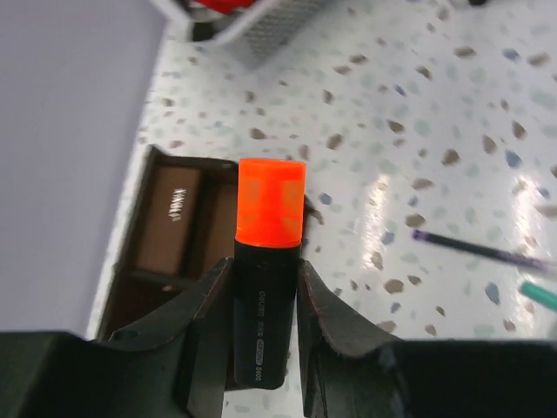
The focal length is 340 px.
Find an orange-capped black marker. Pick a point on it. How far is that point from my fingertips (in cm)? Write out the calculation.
Where the fingertips would meet: at (265, 268), depth: about 14.8 cm
Orange-capped black marker: at (271, 186), depth: about 12.5 cm
Ahead = object depth - fingertip depth = 12.5 - 14.8 = -2.3 cm
Right of the fingertips: about 0.4 cm
Down from the fingertips: about -3.4 cm
Distance = sqrt(ahead^2 + right^2 + down^2) = sqrt((-2.3)^2 + 0.4^2 + (-3.4)^2) = 4.1 cm
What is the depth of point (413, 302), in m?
0.33
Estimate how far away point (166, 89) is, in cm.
51.0
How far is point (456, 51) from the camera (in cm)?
38.6
